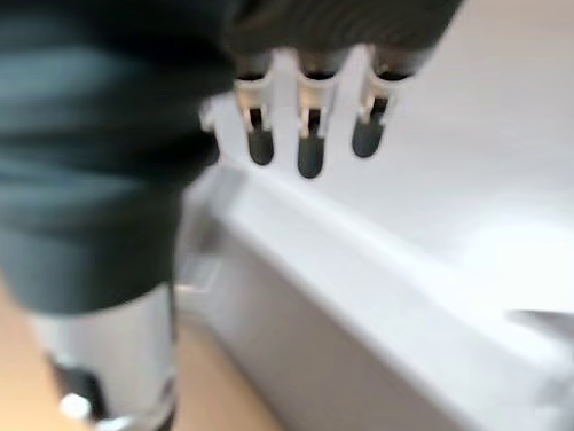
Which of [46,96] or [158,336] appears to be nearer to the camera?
[46,96]

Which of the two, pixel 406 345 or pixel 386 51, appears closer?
pixel 386 51

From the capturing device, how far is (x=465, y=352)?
507mm

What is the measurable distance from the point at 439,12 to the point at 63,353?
133mm

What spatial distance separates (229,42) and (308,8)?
17 mm

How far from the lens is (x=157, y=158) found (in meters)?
0.087

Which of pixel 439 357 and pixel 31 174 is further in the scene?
pixel 439 357

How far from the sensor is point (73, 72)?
5.5 cm

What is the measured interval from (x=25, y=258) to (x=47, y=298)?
1.6cm

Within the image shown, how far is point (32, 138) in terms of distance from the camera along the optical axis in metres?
0.060

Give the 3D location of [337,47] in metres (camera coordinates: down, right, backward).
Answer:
(-0.039, 0.011, -0.090)

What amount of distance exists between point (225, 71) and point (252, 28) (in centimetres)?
1.3

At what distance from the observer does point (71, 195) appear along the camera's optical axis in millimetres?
70

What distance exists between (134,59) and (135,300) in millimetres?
66

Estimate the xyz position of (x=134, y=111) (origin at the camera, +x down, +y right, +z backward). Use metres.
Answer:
(-0.018, -0.026, -0.062)

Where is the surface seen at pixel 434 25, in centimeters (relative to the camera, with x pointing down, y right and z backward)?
(-4.4, 3.5, -9.4)

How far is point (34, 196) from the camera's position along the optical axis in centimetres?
6.7

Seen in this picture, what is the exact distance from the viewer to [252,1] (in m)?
0.069

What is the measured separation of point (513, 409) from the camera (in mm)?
462

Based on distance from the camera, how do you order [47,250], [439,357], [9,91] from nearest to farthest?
1. [9,91]
2. [47,250]
3. [439,357]

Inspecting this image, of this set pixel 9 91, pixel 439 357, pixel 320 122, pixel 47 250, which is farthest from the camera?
pixel 439 357

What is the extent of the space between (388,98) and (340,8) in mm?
87

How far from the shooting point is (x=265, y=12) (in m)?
0.073
